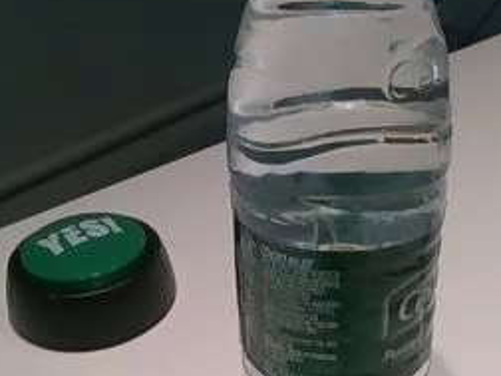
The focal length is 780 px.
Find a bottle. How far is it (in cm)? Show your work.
Position in the image: (340, 80)
Endpoints: (231, 167), (446, 167)
Apparent size = 446 - 231 = 215 px
Physical size ≈ 5.8 cm
Distance from the camera = focal length * physical size / apparent size = 780 * 5.8 / 215 = 21.0 cm
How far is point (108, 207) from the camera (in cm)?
48.2
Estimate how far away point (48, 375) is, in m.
0.352
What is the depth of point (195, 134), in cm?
97.1
